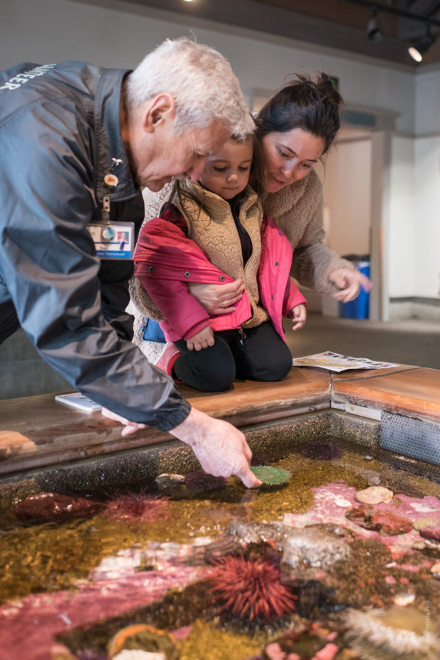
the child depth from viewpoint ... 2.24 m
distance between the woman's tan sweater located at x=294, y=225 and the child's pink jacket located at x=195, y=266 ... 0.36 m
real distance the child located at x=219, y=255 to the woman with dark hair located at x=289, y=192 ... 0.28 m
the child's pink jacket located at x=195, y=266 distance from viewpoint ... 2.18 m
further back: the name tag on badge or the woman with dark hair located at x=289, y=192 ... the woman with dark hair
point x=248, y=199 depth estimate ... 2.27 m
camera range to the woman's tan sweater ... 2.42 m
